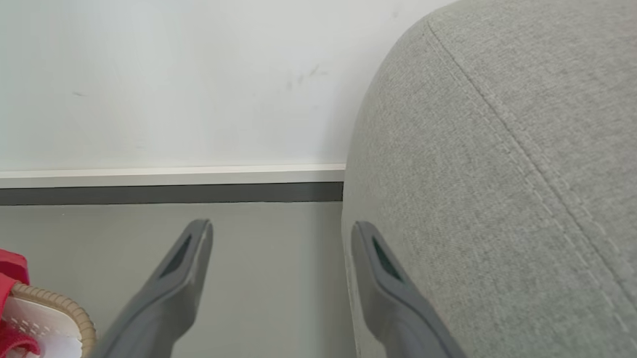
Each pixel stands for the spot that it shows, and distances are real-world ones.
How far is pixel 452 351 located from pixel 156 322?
60 mm

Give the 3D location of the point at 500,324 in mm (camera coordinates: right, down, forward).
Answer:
(58, 47, 113)

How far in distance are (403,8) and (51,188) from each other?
1.870 feet

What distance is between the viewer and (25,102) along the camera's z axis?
0.434 meters

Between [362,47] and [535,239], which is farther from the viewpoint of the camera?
[362,47]

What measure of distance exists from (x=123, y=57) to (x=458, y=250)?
431 mm

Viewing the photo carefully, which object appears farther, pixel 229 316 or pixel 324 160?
pixel 324 160

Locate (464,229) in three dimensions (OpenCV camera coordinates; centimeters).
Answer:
(5.8, 2.0, 14.4)

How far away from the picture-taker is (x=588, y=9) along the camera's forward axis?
0.189 metres

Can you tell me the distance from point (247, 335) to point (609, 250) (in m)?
0.380

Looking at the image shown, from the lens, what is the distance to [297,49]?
0.422 meters

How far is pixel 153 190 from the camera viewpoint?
54.4cm

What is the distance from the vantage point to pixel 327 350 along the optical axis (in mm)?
397

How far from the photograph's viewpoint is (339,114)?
1.587 feet

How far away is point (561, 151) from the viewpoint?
5.23 inches

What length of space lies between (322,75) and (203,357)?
364 millimetres

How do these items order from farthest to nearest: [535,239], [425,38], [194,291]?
1. [425,38]
2. [535,239]
3. [194,291]

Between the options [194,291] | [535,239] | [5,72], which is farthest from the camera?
[5,72]

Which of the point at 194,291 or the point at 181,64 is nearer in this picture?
the point at 194,291

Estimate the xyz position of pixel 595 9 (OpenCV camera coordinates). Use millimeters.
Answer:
(138, -85, 188)

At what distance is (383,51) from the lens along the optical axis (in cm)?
43.1

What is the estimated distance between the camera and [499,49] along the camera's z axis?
19.0cm

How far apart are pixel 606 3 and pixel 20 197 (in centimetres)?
72.4
